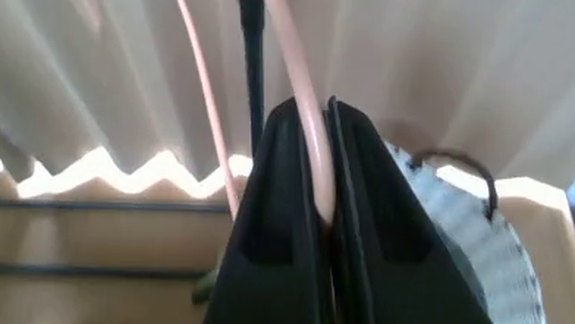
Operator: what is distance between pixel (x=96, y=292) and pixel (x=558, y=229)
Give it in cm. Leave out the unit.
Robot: 110.2
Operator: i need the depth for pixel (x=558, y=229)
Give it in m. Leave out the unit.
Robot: 1.183
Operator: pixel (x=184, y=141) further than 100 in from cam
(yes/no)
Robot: no
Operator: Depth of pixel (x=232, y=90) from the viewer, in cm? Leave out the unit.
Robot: 96.4
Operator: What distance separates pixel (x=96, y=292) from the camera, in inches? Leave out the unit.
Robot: 41.8
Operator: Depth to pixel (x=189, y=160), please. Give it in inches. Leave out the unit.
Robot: 46.5
